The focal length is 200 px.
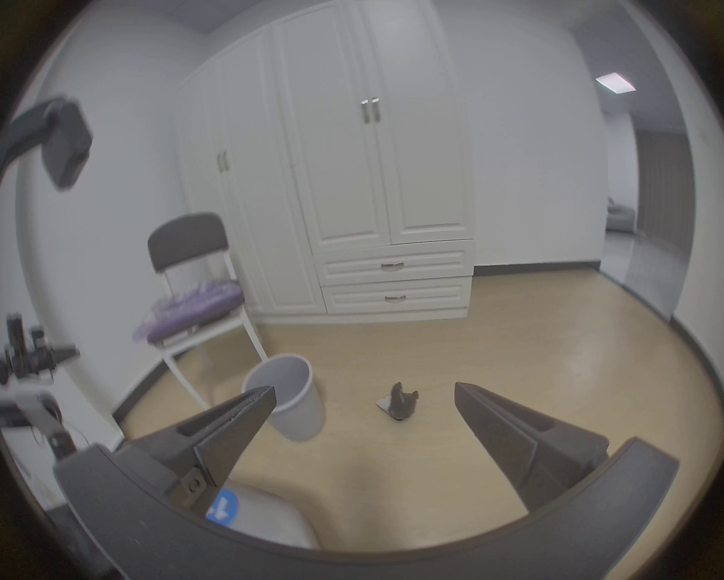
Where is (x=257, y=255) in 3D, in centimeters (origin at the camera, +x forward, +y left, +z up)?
(102.5, 59.2, 20.2)

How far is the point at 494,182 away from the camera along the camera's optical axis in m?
1.12

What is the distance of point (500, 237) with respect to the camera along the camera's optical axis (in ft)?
4.21

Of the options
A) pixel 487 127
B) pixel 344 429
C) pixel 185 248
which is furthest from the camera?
pixel 487 127

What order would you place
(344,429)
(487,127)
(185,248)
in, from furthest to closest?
(487,127) > (185,248) > (344,429)

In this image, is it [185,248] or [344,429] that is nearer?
[344,429]

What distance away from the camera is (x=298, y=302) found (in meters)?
1.13

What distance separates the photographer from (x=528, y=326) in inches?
33.31

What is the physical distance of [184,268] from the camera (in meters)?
1.09

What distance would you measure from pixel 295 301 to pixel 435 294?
0.80 m

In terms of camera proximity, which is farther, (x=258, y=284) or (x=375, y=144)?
(x=258, y=284)

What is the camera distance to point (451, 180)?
71.9 centimetres

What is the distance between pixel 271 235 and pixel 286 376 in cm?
70.5

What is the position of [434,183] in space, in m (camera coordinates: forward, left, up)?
(0.737, -0.311, 0.456)

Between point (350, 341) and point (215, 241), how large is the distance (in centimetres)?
83.7

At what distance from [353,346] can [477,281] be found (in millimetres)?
1082

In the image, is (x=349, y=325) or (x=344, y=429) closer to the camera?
(x=344, y=429)

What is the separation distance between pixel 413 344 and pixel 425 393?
28.3 centimetres

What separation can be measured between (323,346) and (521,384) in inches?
36.50

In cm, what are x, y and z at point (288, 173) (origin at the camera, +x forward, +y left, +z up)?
(80.0, 34.3, 54.7)

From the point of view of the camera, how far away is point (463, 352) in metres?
0.81

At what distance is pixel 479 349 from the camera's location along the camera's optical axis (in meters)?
0.80

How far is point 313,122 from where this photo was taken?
0.68 metres
